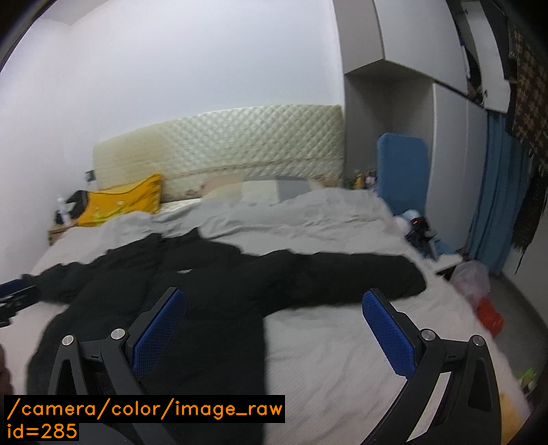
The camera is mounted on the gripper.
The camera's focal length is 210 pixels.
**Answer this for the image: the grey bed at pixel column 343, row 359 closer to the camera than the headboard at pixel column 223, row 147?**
Yes.

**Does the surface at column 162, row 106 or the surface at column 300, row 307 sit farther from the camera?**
The surface at column 162, row 106.

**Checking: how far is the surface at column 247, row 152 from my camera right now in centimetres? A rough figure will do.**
119 cm.

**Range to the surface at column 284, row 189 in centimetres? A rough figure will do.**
100 cm.

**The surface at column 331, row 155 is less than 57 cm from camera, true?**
No.

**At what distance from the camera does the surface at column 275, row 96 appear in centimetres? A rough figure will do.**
114 cm.

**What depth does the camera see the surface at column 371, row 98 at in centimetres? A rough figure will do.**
111 cm.

